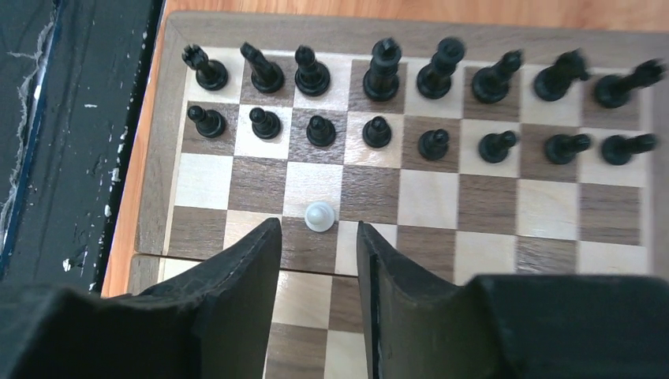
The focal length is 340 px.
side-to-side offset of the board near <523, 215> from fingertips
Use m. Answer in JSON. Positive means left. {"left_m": -0.106}
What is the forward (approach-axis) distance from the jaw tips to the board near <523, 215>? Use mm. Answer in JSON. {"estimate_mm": 19}
